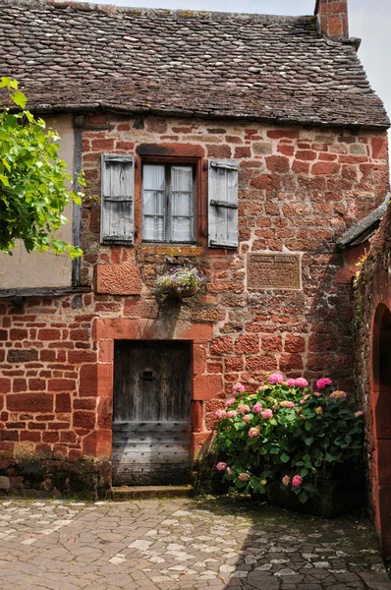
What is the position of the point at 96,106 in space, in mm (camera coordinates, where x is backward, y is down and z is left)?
(-7910, -2342, 1229)

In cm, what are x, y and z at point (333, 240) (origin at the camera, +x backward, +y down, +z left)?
(-830, -71, -180)

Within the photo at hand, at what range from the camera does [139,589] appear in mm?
4738

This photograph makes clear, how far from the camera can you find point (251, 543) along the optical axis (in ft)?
18.9

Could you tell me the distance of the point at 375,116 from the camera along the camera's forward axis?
845 centimetres

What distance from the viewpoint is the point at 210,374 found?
789 centimetres

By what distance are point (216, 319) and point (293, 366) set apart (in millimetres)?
1146

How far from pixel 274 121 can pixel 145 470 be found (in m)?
4.76

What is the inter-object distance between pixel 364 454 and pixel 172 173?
4.21 meters

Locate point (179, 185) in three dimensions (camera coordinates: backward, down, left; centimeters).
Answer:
(-827, -143, 21)

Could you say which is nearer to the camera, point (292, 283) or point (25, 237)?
point (25, 237)

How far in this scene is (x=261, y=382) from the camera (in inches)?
314

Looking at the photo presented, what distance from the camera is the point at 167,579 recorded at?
493cm

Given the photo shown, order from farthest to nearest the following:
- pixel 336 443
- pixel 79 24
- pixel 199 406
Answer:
pixel 79 24, pixel 199 406, pixel 336 443

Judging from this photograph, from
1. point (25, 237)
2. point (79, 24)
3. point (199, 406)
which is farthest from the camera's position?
point (79, 24)

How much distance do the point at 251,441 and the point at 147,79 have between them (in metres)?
5.09

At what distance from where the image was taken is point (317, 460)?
6535 millimetres

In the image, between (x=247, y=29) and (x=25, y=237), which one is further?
(x=247, y=29)

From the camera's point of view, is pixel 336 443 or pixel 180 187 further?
pixel 180 187

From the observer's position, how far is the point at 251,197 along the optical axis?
27.1 ft

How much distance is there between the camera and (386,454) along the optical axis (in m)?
5.88

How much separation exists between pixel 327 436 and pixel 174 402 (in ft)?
7.17

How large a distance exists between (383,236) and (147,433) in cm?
415
